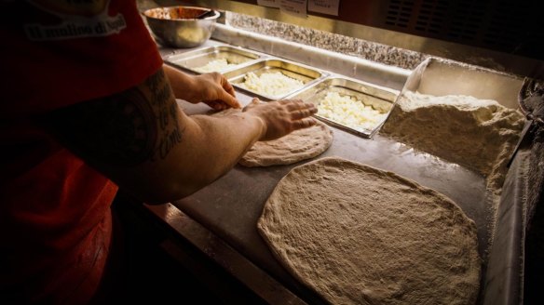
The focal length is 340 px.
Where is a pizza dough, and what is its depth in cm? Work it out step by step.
Location: (288, 146)
Endpoints: (238, 161), (332, 140)
Apparent size = √((332 − 238)² + (161 − 140)²) = 96 px
Actual size ≈ 21.7 cm
Distance = focal length × actual size / apparent size = 340 × 21.7 / 96 = 76.9 cm
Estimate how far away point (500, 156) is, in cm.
70.8
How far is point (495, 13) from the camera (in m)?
0.532
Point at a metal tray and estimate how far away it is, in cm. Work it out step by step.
Location: (353, 91)
Endpoints: (289, 96), (391, 106)
Apparent size = √((391 − 289)² + (106 − 96)²) = 102 px
Actual size ≈ 30.9 cm
Distance = focal length × actual size / apparent size = 340 × 30.9 / 102 = 103.0 cm
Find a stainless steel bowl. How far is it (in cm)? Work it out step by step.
Location: (181, 25)
Endpoints: (147, 23), (214, 27)
Apparent size = √((214 − 147)² + (27 − 23)²) = 67 px
Actual size ≈ 24.0 cm
Distance = focal length × actual size / apparent size = 340 × 24.0 / 67 = 121.8 cm
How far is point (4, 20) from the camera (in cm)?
37.0
